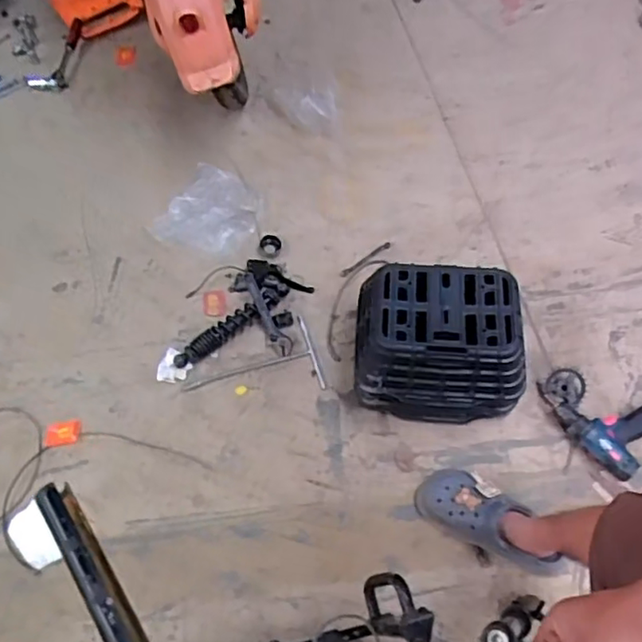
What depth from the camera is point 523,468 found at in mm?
1181

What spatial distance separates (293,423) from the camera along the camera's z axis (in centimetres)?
124.6

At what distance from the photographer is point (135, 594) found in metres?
1.11

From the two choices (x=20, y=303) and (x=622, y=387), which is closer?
(x=622, y=387)

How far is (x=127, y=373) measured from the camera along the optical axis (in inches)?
51.87

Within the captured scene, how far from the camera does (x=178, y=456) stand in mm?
1236

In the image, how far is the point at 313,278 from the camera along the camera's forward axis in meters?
1.40

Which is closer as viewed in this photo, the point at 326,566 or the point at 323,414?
the point at 326,566

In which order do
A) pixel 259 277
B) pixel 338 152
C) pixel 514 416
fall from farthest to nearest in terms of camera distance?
pixel 338 152 → pixel 259 277 → pixel 514 416

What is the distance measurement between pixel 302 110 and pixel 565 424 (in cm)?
100.3

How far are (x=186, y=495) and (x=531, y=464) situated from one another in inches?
26.50

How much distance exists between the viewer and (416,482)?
118.8 cm

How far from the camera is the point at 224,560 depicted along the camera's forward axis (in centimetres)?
113.5

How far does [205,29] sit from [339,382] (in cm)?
78.4

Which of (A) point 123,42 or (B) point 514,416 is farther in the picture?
(A) point 123,42

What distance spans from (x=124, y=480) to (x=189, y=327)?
1.143 feet

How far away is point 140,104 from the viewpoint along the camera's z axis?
1.67 metres

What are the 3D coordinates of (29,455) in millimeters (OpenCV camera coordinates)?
(-591, 273, 1246)

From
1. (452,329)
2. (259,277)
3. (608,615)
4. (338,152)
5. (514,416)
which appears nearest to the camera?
(608,615)

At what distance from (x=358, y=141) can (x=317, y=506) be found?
3.086ft

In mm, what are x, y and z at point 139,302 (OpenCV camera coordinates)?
(-419, -43, 1417)

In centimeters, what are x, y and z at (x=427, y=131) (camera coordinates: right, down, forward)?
(27.5, -49.1, 158.6)

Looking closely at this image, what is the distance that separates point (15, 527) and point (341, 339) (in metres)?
0.74
